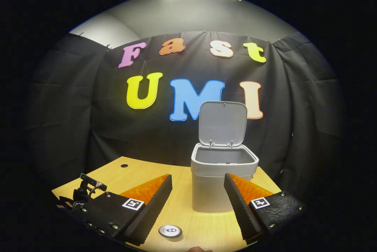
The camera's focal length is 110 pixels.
(1) Does a 0.14 m opening suffice to grasp the lid at (223, 123) across its width?
[A] Yes
[B] No
Solution: [B] No
(2) distance from camera to the lid at (223, 123)?
[A] 0.935 m
[B] 4.314 m
[C] 2.008 m
[D] 0.435 m
Solution: [D] 0.435 m
